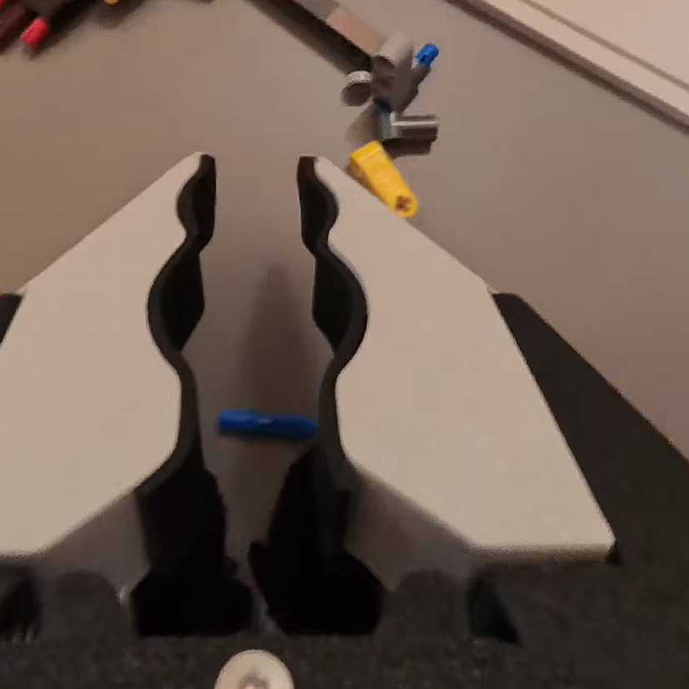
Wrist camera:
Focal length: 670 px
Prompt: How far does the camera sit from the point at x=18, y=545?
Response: The camera is 6.4 cm from the point at x=18, y=545.

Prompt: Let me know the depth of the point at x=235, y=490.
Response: Close to 17.0 cm.

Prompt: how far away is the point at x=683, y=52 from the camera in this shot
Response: I'd say 19.3 cm.

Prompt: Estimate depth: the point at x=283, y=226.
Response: Maybe 17.6 cm.

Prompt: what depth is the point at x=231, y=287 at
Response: About 17.3 cm.

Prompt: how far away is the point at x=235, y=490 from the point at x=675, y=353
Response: The distance is about 11.8 cm.

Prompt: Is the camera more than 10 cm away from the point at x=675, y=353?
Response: yes

